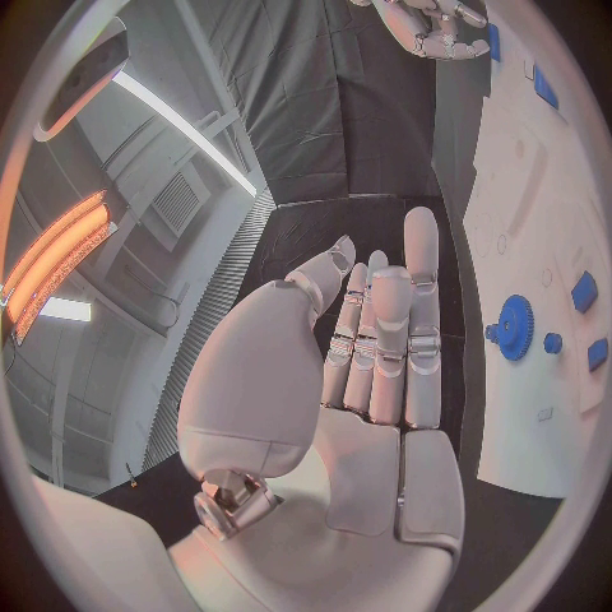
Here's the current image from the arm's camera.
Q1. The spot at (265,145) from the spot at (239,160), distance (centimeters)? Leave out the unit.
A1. 159.5

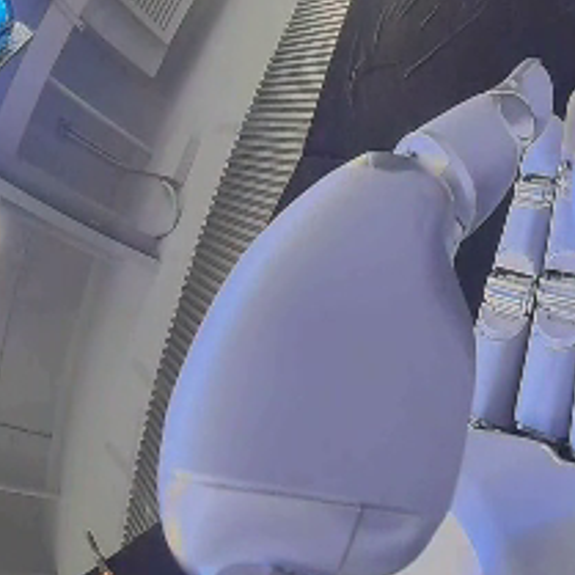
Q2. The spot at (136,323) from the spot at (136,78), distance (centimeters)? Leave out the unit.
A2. 94.5

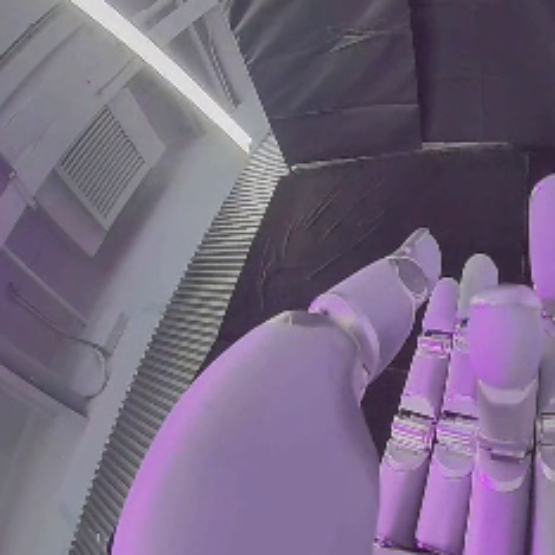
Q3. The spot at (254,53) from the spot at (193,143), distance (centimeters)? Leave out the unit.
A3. 119.7

